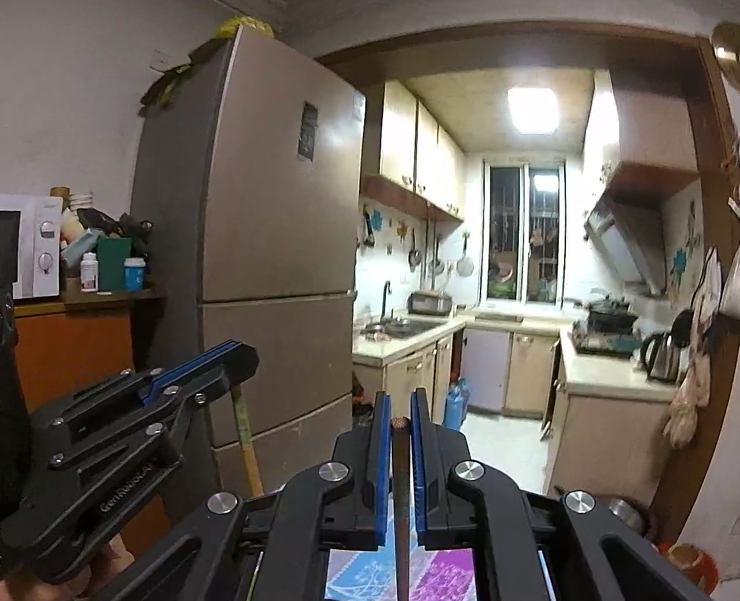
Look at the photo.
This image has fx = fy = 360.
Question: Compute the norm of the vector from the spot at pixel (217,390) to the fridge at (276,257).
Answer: Around 79.0 cm

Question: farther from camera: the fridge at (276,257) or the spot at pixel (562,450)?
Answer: The spot at pixel (562,450)

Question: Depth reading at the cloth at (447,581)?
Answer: Around 43.1 cm

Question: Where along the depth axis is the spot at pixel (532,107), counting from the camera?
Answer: Around 201.7 cm

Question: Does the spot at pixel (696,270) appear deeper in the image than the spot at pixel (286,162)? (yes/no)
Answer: Yes

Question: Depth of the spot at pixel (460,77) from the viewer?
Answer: Around 179.5 cm

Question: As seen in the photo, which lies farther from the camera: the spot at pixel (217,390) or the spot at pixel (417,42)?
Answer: The spot at pixel (417,42)

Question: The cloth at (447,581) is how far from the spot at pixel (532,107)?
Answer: Around 255.0 cm

